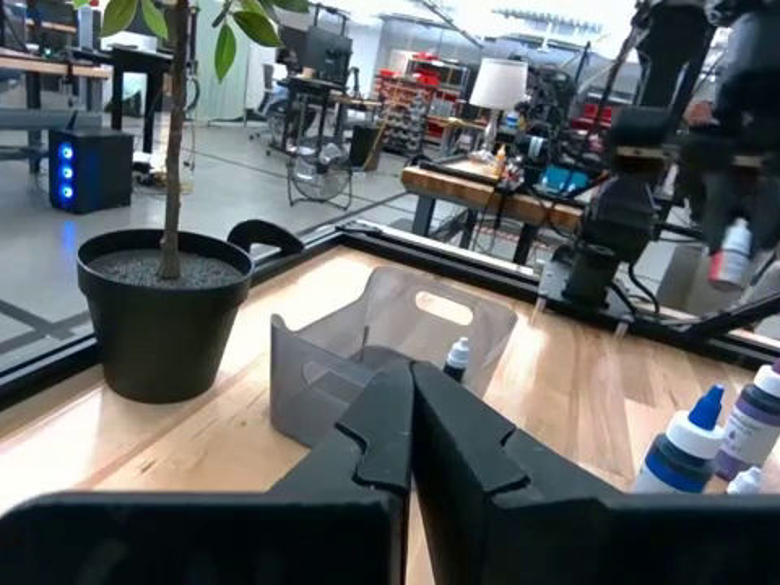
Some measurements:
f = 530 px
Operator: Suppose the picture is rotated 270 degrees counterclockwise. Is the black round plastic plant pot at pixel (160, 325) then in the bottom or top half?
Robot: Top
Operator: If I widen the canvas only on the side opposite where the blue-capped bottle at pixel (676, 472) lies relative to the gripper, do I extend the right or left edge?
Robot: Left
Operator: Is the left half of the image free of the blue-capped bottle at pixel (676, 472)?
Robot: Yes
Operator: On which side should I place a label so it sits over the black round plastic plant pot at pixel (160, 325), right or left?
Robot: Left
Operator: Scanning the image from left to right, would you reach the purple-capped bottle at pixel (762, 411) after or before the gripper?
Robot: After
